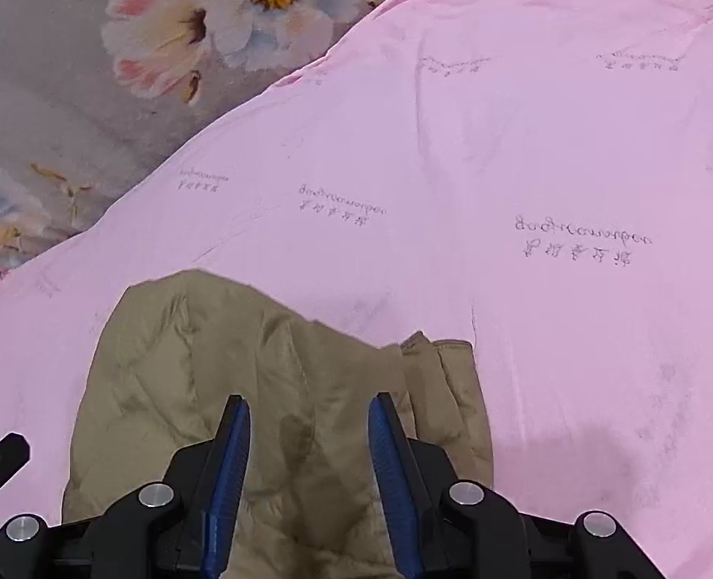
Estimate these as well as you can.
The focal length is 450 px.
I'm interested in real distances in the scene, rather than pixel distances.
### Calculate the distance from the point at 234,319 to the point at 211,148.
465 mm

### Estimate the distance from the camera to the point at 410,567.
66 mm

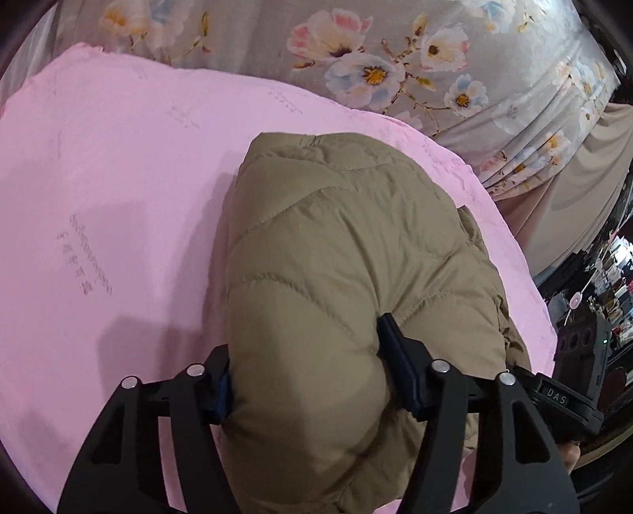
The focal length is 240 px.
### Calculate the distance from the point at 246,135 to the point at 510,136.
913 mm

### Estimate the distance from the camera to the point at 311,300.
92 mm

